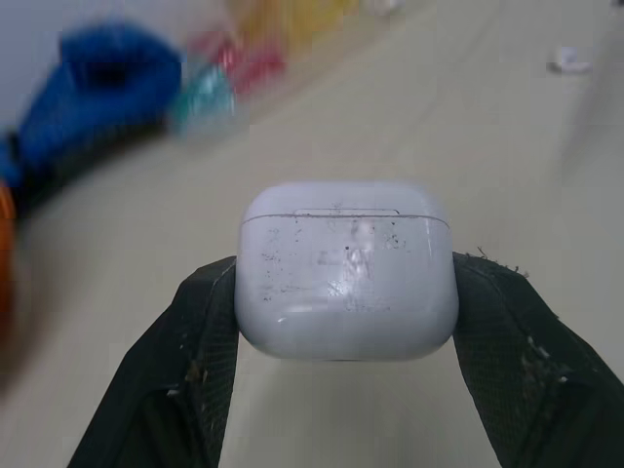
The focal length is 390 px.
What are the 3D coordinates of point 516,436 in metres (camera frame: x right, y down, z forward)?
(0.035, 0.035, 0.065)

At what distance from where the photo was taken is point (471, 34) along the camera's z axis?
0.40m

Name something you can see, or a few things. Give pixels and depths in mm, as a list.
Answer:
- white earbud case [348,272]: 82 mm

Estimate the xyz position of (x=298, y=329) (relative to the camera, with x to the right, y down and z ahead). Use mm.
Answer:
(-3, 20, 79)

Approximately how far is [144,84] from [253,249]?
0.34 meters

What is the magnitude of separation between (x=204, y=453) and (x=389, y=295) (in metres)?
0.04

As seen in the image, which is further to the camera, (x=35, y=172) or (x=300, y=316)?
(x=35, y=172)

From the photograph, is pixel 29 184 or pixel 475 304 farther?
pixel 29 184

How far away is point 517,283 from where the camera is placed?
0.246ft

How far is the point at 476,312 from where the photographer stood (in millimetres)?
80

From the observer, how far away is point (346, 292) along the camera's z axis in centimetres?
8.0

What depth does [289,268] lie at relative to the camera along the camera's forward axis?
0.08 m

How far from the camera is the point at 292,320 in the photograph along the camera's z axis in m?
0.08

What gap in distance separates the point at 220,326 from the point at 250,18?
1.500ft

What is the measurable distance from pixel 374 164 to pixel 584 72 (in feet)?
0.61

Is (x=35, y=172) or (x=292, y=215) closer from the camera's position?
(x=292, y=215)

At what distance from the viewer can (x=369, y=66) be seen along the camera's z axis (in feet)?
1.34

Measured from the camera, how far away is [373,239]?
86mm
